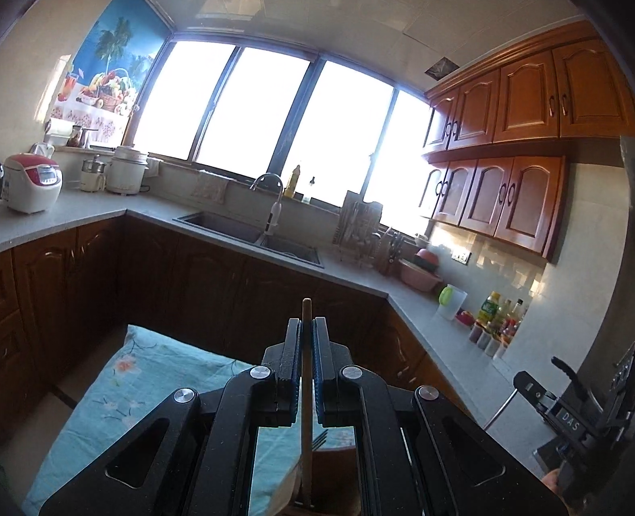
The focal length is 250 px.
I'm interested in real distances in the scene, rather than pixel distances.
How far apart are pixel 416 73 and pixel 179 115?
1.84 m

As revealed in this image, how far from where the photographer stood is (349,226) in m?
1.48

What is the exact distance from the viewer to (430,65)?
1.19 meters

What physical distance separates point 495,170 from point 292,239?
1284 millimetres

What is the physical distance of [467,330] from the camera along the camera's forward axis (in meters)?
1.06

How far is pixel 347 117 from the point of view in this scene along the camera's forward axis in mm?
1667

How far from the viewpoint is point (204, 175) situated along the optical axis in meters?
1.48

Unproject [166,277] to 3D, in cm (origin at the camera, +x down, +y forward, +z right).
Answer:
(9.7, 108.2, -75.4)

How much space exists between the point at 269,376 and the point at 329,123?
190.7cm

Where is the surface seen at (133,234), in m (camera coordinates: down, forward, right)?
(-0.123, 1.004, -0.922)

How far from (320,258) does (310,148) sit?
2.832 ft

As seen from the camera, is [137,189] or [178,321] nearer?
[178,321]

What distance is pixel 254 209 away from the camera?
1.56 m

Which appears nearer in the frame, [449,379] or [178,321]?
[449,379]

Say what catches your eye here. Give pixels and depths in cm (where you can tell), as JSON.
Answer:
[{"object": "steel sink", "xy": [252, 235]}, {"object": "blue cloth", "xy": [127, 404], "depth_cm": 24.6}, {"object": "wide bright window", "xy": [276, 118]}, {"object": "L-shaped grey countertop", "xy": [417, 307]}, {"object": "rice cooker", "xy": [32, 183]}, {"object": "wooden stick", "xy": [306, 404]}]

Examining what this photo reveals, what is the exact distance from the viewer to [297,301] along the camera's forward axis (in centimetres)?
117.9

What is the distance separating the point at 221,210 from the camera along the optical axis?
1543mm

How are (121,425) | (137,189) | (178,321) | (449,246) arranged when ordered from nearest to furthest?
(121,425) < (178,321) < (137,189) < (449,246)
